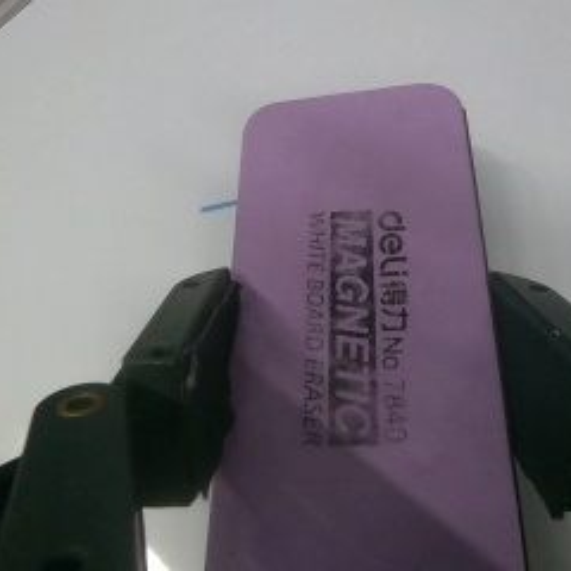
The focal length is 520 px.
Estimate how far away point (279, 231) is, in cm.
9.2
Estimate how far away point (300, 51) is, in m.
0.17
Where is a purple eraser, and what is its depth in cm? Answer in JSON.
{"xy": [365, 484], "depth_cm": 7.5}
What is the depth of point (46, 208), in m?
0.16
